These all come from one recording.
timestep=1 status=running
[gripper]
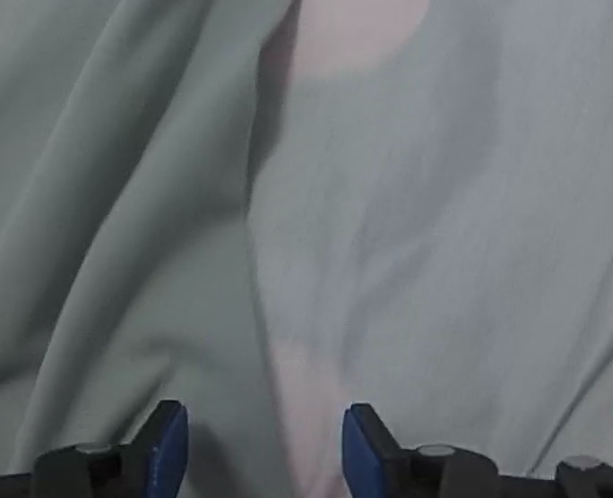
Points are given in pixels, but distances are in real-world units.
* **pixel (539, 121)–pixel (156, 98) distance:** 113 mm
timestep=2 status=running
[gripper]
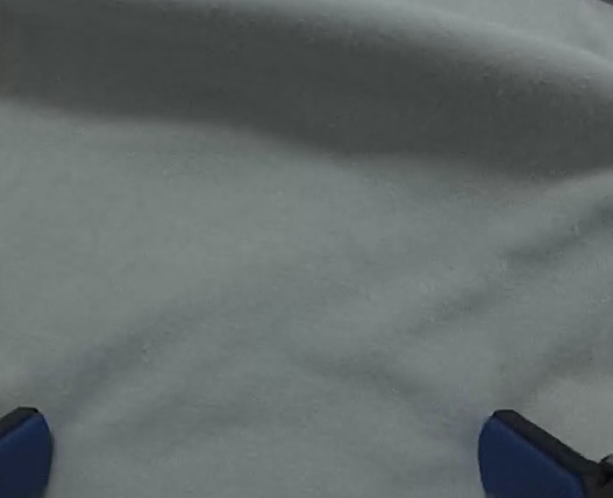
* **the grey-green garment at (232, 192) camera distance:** 171 mm
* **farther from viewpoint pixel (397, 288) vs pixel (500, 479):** Pixel (397, 288)
